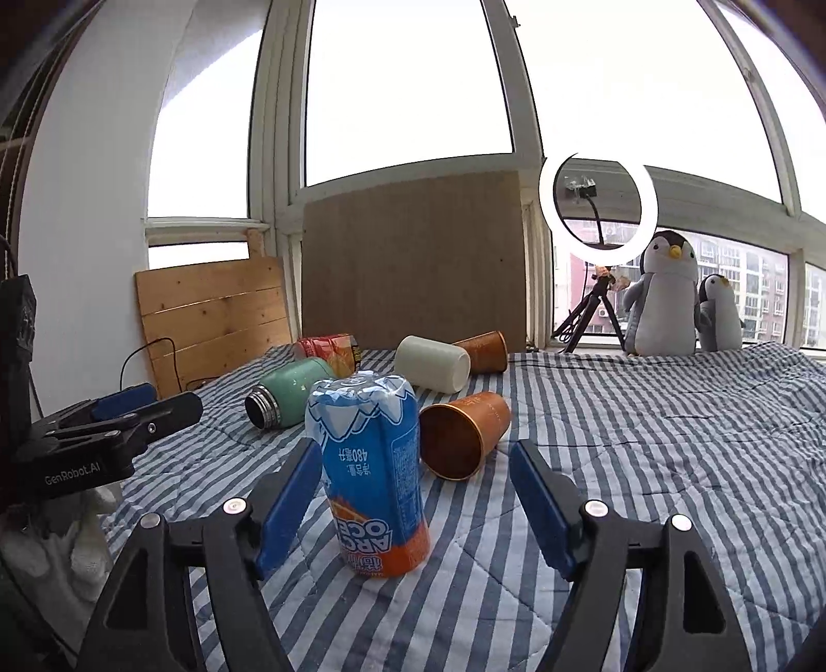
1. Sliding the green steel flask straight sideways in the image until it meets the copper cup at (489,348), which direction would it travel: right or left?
Right.
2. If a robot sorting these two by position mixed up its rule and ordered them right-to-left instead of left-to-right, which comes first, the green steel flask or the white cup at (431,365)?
The white cup.
